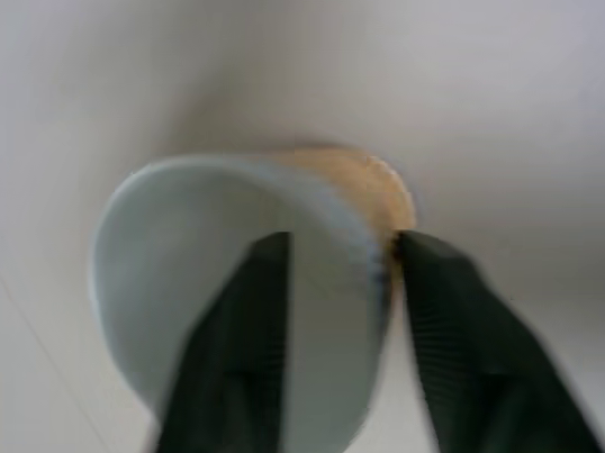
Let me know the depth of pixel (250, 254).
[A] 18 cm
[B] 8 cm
[B] 8 cm
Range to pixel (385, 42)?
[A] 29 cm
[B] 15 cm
[B] 15 cm
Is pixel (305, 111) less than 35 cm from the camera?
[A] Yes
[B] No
[A] Yes
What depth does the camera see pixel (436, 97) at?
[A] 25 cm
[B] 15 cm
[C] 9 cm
[B] 15 cm
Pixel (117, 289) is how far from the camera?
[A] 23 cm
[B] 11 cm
[B] 11 cm
